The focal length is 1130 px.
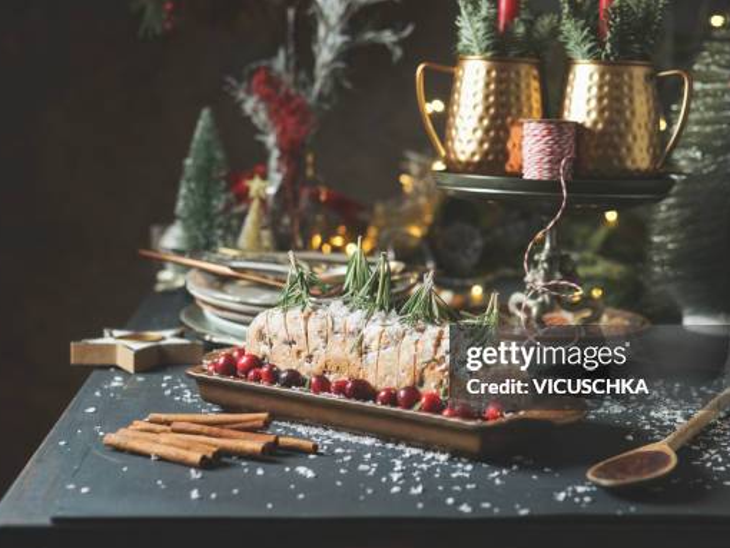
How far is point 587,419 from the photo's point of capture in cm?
122

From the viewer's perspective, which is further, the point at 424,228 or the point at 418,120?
the point at 418,120

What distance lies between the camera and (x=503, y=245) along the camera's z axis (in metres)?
2.08

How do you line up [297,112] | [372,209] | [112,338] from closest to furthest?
1. [112,338]
2. [297,112]
3. [372,209]

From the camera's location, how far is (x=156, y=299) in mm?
1906

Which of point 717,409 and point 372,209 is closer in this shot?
point 717,409

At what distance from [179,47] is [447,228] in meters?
0.80

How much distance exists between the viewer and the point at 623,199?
125 centimetres

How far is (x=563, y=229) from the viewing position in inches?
83.9

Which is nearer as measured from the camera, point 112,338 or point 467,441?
point 467,441

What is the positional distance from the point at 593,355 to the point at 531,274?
19cm

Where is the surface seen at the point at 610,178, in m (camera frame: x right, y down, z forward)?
(0.27, -0.11, 1.26)

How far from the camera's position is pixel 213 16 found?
2381mm

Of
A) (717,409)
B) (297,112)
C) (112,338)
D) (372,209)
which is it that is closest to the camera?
(717,409)

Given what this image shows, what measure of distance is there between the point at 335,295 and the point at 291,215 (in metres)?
0.52

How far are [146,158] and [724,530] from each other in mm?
1828

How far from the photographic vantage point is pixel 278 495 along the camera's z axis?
96 cm

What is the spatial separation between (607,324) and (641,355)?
9 centimetres

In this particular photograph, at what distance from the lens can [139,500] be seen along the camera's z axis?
95cm

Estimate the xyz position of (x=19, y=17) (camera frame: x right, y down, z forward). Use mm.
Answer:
(-747, -553, 2445)

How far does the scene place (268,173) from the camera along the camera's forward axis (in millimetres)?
2071

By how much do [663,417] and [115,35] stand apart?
164cm

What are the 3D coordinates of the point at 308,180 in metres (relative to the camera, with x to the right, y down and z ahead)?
(-0.10, -0.16, 1.98)
